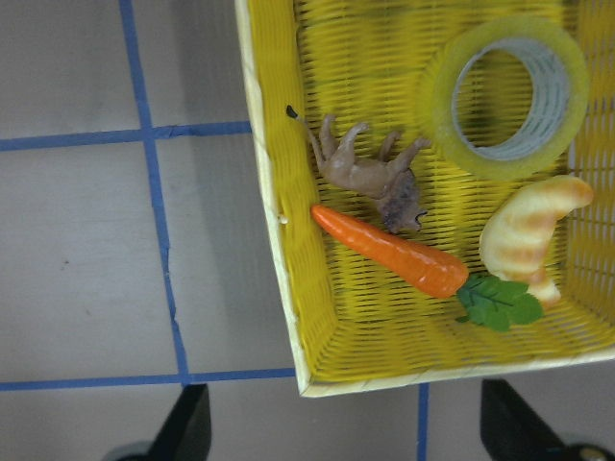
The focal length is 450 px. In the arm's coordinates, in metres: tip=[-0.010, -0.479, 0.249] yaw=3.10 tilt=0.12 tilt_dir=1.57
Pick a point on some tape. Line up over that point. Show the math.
Tape: pixel (550, 53)
Going straight down, the gripper lands at: (323, 242)
Offset right in the image ≈ 0.154 m
Offset up in the image ≈ 0.140 m
Image right, in the arm's axes = (cos(yaw), sin(yaw)) = (cos(3.10), sin(3.10)) = (-0.999, 0.042)
Image up, in the arm's axes = (-sin(yaw), cos(yaw)) = (-0.042, -0.999)
Move = offset right × image right + offset up × image up = 0.154 × (-0.999, 0.042) + 0.140 × (-0.042, -0.999) = (-0.160, -0.133) m
Goal = tip + move = (-0.010, -0.479) + (-0.160, -0.133) = (-0.170, -0.612) m
Distance to move = √((-0.160)² + (-0.133)²) = 0.208 m
Lined up already (within 0.02 m)? 0.208 ≥ 0.02, so no
